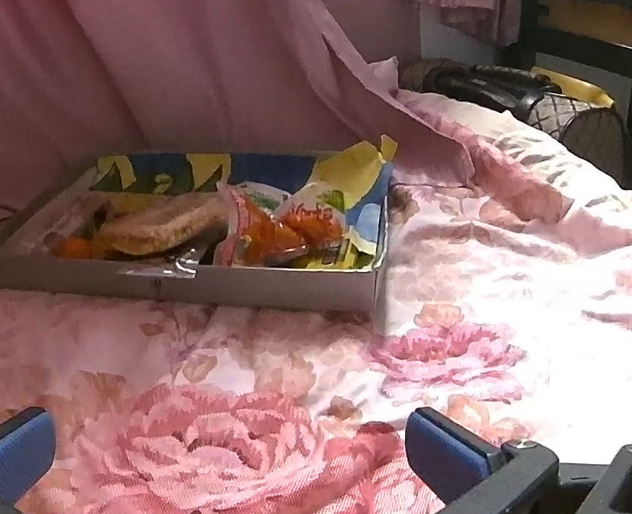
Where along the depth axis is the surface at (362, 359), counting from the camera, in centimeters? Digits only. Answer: 39.2
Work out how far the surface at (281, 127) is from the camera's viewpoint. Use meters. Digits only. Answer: 0.708
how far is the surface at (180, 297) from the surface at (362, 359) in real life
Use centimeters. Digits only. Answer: 15.4
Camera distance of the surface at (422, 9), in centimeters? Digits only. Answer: 101.0
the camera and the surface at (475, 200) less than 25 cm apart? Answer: No
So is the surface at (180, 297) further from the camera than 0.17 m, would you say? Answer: Yes
